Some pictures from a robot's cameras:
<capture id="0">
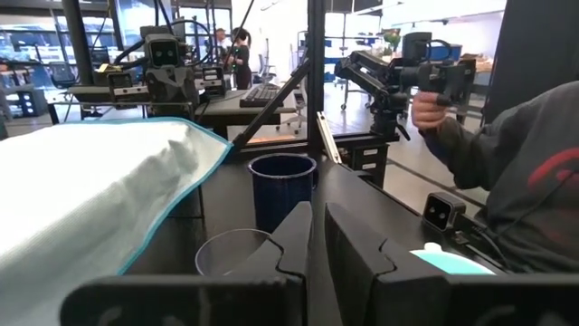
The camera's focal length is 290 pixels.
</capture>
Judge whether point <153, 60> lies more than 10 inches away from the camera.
yes
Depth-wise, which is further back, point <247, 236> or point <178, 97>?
point <178, 97>
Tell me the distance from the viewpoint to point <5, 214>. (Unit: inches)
7.3 inches
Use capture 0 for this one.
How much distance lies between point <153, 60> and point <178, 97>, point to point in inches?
3.6 inches
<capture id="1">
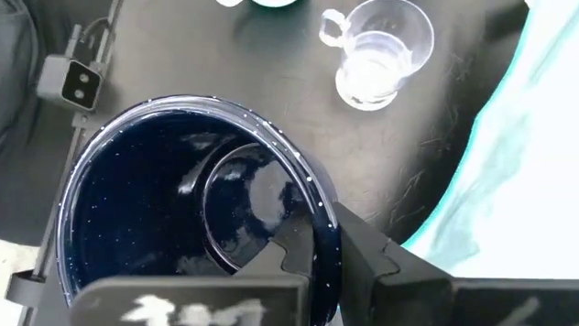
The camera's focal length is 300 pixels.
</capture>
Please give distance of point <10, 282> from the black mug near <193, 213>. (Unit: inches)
12.1 inches
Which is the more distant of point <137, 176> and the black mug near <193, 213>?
the black mug near <193, 213>
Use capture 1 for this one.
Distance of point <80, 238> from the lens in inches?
4.1 inches
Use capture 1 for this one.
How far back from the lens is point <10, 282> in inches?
12.3 inches
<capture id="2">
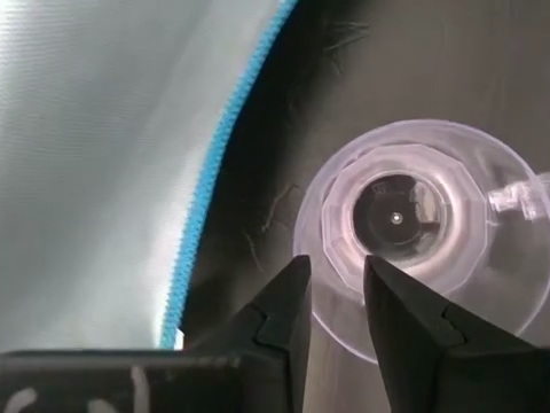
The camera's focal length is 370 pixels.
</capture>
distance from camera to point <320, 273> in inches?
7.4 inches
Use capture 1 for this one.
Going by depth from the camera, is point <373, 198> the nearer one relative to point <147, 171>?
no
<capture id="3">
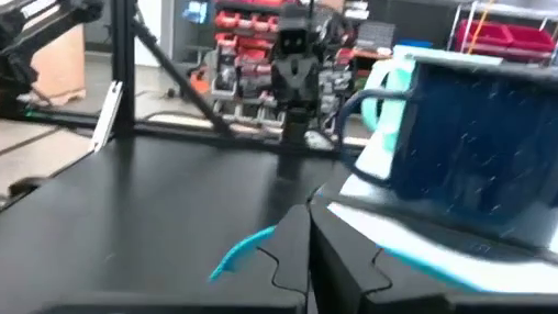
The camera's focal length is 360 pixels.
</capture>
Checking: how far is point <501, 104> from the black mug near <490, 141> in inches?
0.6 inches
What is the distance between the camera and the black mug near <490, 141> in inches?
6.3 inches
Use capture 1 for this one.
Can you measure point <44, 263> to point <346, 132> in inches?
13.9 inches
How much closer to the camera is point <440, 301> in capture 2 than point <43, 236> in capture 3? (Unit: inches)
12.0 inches
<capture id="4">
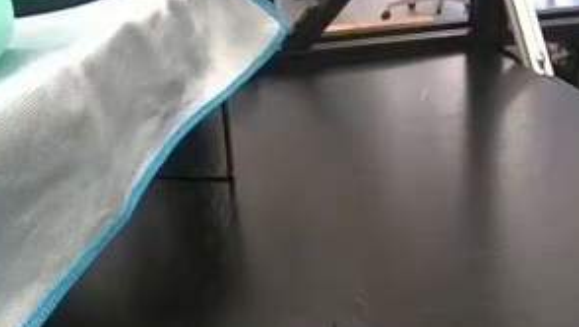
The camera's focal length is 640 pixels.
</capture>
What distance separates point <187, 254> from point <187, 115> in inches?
3.4 inches
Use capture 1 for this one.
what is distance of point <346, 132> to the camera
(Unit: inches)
12.4 inches
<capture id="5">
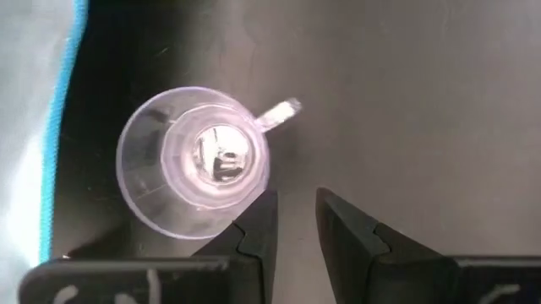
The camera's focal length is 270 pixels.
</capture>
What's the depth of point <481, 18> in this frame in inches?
8.2 inches
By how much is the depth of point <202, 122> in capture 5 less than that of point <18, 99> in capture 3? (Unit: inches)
20.6 inches
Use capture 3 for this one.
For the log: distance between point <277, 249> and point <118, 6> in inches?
28.3 inches
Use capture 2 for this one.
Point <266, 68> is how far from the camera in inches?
7.6 inches
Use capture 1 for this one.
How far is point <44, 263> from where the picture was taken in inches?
12.3 inches
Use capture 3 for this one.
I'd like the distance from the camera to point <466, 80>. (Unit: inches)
6.3 inches
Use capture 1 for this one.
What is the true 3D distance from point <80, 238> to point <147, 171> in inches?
1.4 inches
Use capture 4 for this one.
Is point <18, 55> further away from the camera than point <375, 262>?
no
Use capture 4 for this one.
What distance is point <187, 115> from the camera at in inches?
14.5 inches
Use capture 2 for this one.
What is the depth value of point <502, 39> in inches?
6.5 inches
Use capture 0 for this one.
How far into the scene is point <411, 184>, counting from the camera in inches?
114.2 inches
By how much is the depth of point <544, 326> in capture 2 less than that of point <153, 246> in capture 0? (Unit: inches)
9.1 inches
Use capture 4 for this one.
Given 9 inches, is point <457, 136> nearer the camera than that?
no
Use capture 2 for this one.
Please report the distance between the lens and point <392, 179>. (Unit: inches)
7.0 inches
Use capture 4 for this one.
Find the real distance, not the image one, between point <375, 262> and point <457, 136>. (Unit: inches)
7.9 inches
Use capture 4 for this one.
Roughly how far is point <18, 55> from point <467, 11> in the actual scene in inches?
27.8 inches
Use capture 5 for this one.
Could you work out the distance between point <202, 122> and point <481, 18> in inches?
9.0 inches
